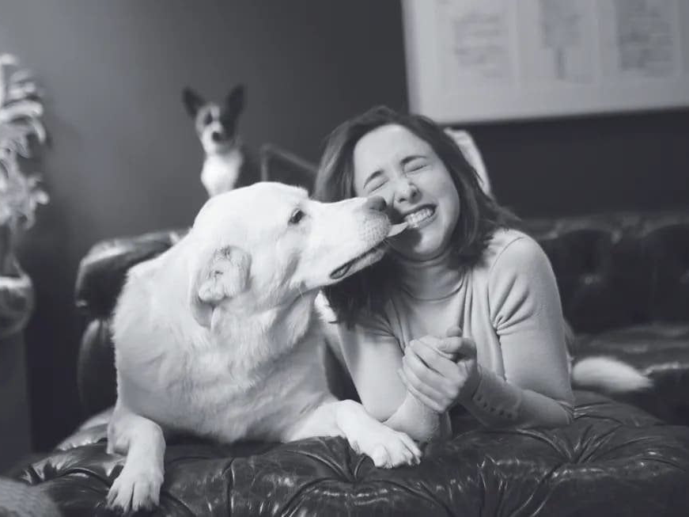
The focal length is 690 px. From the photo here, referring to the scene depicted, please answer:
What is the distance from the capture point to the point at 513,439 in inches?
37.7

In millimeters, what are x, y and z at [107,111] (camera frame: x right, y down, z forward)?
(-1120, -697, 3298)

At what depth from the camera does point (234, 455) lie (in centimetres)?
111

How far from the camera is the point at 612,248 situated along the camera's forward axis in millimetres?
2546

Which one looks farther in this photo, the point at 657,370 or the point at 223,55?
the point at 223,55

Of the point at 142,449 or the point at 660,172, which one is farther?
the point at 660,172

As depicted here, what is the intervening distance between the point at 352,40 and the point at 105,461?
2697mm

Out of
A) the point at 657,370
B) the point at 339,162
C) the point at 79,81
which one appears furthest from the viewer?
the point at 79,81

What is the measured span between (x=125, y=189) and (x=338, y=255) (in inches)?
94.4

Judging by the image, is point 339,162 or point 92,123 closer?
point 339,162

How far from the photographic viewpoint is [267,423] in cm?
122

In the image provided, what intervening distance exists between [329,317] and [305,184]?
0.73 meters

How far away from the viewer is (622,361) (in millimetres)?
1823

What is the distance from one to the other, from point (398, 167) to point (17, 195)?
91.8 inches

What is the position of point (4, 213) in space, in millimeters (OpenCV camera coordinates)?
(-1430, -190, 2932)

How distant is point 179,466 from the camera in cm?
100

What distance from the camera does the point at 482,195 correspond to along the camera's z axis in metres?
1.25

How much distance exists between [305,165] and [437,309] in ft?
3.11

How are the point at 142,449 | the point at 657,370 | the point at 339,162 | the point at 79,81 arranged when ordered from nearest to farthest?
the point at 142,449
the point at 339,162
the point at 657,370
the point at 79,81

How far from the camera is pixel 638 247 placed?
254 centimetres

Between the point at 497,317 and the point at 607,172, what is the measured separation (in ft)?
8.40

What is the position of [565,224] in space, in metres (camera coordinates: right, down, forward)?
(0.84, -0.13, 2.61)

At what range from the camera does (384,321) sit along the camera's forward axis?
1211 mm
